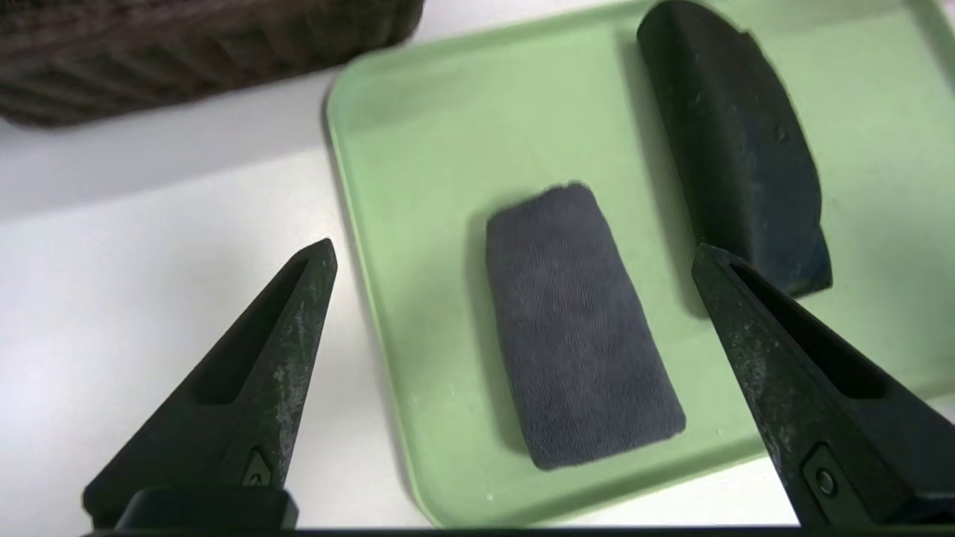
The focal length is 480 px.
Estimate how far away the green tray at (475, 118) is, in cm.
26.7
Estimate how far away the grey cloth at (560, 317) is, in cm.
21.4
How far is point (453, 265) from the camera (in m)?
0.26
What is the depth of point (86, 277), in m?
0.26
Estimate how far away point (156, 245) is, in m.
0.27
